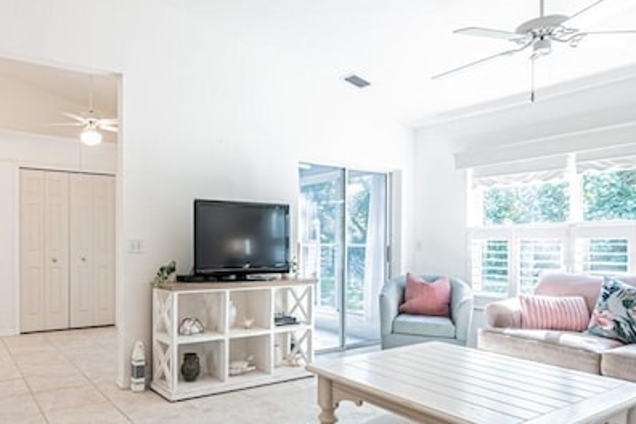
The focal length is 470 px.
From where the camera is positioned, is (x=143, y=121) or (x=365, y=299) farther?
(x=365, y=299)

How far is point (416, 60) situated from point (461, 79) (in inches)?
23.0

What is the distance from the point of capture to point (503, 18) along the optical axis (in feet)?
12.3

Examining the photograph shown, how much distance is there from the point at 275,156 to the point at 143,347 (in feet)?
6.94

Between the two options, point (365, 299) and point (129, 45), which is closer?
point (129, 45)

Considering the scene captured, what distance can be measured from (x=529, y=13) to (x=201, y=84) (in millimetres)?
2481

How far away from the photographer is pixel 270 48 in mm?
4379

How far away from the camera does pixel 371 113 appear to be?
5444mm

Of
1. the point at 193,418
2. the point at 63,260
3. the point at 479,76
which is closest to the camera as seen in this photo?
the point at 193,418

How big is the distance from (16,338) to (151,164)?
3184 mm

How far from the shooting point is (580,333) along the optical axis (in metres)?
3.89

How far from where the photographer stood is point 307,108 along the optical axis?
4.77 metres

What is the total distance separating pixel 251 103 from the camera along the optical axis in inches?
170

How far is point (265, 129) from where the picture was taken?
442cm

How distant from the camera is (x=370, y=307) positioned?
562 cm

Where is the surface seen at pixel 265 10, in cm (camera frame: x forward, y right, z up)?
(381, -44, 157)

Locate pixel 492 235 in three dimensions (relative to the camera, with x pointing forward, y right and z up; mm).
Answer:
(5257, 1777, -270)

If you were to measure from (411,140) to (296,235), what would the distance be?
2.17 meters

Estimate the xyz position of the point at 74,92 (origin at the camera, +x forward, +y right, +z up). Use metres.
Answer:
(5.87, -3.21, 1.58)

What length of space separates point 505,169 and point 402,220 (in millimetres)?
1187

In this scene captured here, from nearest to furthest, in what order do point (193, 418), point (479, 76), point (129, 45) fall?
point (193, 418) < point (129, 45) < point (479, 76)

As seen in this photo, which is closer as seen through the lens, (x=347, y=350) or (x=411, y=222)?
(x=347, y=350)

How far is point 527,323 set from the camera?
13.3 feet
